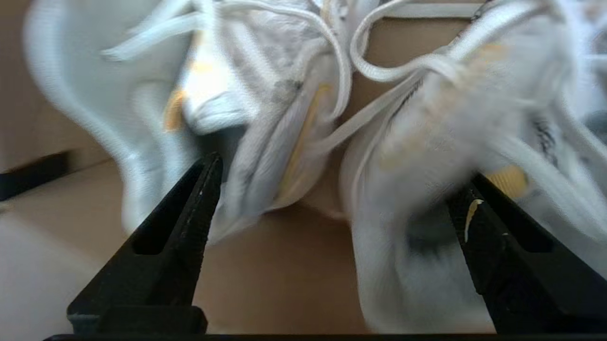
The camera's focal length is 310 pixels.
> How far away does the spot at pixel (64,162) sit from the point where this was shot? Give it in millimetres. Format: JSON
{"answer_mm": 289}
